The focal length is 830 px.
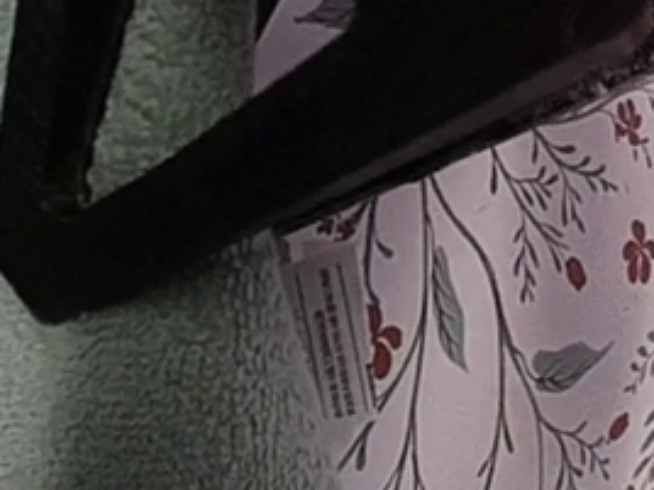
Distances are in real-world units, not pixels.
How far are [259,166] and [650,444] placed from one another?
19.9 cm

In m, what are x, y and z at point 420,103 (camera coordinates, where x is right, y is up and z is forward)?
(0.007, 0.011, 0.063)

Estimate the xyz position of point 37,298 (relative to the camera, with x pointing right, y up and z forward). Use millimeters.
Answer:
(-35, -7, 96)

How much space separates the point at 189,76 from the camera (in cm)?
9.8

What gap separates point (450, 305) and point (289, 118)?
12.0 centimetres

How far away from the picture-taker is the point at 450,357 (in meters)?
0.185

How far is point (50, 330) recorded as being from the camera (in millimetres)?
98

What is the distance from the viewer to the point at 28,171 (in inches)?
3.58

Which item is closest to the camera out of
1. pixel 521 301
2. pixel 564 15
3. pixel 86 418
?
pixel 564 15

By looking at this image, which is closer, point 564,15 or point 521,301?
point 564,15

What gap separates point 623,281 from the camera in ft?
0.723

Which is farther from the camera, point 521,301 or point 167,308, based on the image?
point 521,301

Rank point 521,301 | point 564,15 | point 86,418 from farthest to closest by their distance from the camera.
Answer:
point 521,301, point 86,418, point 564,15

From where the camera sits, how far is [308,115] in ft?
0.229

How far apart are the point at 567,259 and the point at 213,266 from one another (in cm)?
13.0

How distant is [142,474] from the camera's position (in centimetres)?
9.7

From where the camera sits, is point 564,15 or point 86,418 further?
point 86,418

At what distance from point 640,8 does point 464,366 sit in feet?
0.473

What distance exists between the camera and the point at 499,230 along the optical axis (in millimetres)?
192

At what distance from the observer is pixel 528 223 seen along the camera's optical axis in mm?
198

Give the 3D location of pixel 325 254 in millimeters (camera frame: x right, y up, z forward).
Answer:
(0, -2, 166)

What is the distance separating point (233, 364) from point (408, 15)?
0.054 metres

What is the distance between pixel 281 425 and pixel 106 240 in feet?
0.109
